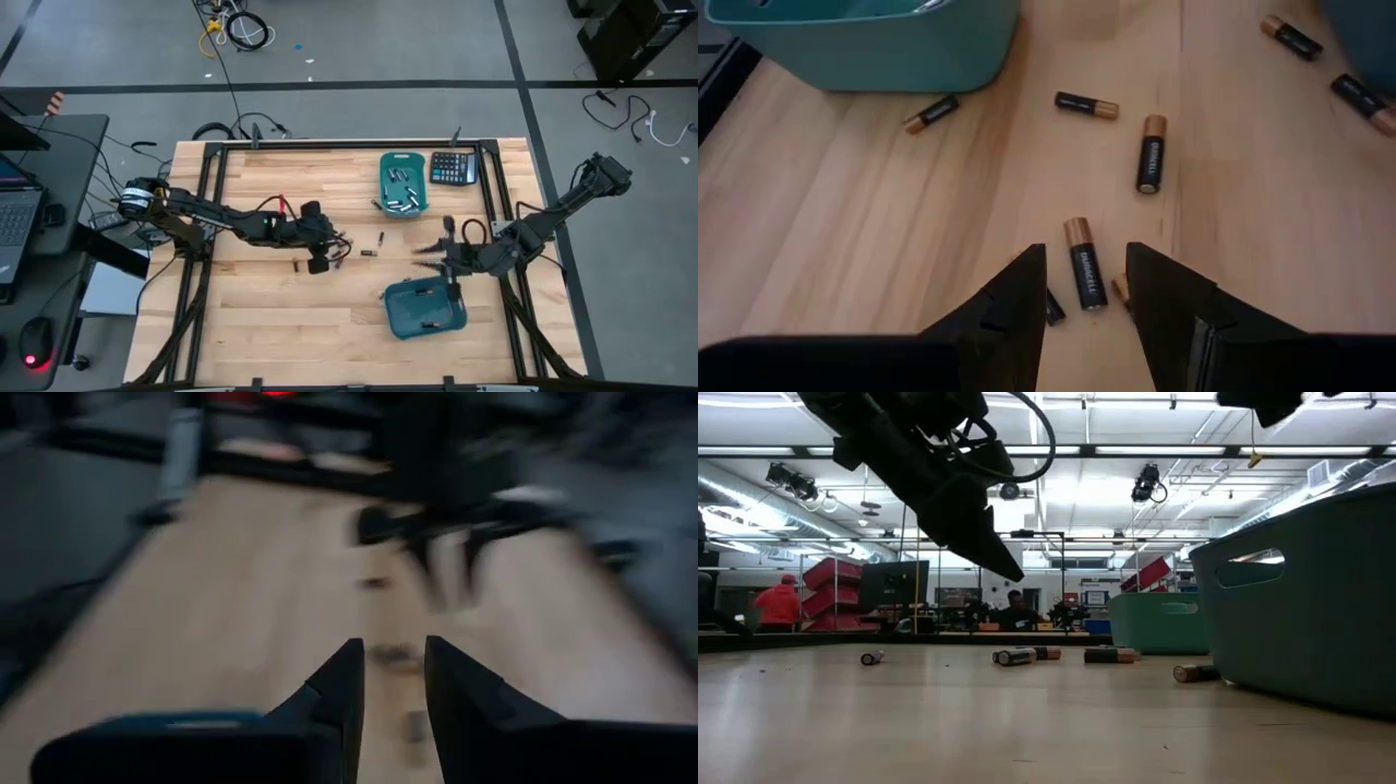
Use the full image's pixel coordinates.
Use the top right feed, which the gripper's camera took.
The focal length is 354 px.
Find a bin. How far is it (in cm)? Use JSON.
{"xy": [861, 49], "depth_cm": 22.6}
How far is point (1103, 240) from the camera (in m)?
0.199
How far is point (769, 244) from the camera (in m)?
0.238
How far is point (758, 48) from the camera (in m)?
0.243
